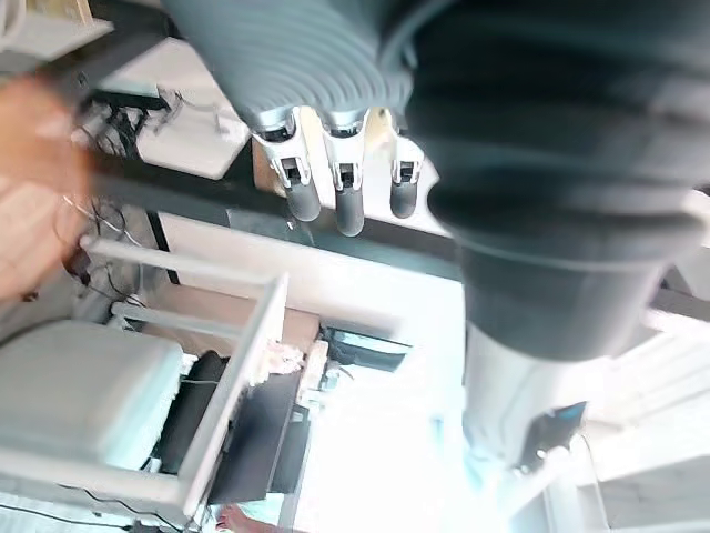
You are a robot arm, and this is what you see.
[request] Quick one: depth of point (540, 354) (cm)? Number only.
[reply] 6.0
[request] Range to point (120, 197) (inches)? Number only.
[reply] 8.4
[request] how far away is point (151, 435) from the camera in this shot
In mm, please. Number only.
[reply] 956
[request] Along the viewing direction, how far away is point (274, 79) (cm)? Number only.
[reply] 5.9
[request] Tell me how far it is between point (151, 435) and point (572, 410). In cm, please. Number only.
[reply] 119.2
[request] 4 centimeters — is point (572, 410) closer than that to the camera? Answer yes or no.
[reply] No
